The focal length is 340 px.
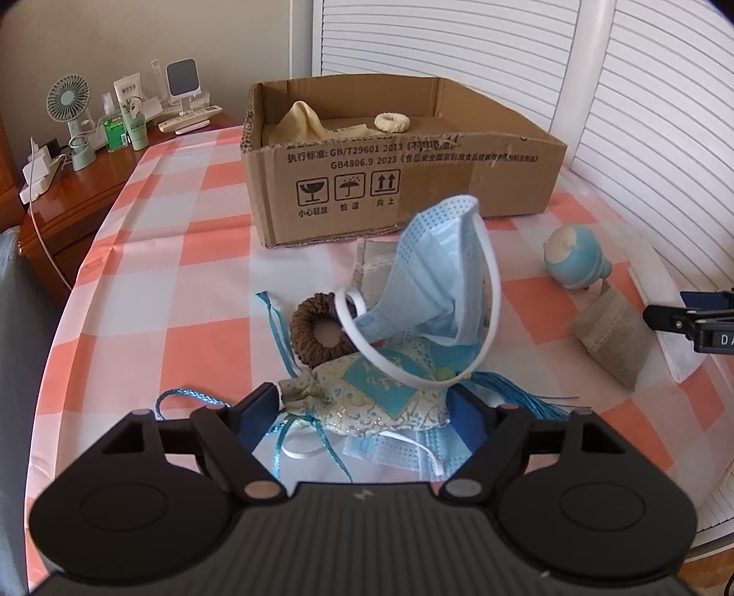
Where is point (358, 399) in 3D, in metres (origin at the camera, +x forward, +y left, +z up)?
(0.130, 0.002, -0.035)

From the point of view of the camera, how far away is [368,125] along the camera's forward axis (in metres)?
0.380

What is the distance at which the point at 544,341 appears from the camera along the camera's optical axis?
0.192m

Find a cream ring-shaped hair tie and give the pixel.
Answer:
(392, 122)

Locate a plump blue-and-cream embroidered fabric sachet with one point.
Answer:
[371, 390]

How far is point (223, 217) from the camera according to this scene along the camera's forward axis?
0.263 metres

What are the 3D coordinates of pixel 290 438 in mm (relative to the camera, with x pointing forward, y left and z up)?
(151, 34, -61)

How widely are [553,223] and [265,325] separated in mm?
266

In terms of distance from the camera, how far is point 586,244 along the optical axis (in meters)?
0.195

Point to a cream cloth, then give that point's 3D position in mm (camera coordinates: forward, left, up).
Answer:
[301, 122], at (294, 59, 182)

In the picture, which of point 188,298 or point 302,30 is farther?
point 302,30

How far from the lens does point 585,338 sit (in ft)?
0.589

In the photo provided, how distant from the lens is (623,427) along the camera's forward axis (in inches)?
5.88

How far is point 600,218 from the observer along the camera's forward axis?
0.293 metres

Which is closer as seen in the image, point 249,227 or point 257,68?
point 249,227

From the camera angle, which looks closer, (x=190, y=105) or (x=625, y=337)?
(x=625, y=337)

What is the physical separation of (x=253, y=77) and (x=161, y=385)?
96.1 cm

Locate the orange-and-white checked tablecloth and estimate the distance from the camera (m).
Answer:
(183, 256), 0.230 m

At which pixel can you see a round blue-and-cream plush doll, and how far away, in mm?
[575, 261], 199 mm

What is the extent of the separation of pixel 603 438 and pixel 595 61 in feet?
1.612

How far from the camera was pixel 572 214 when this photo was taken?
0.292 meters

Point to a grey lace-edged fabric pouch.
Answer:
[610,334]

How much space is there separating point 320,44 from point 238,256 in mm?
891
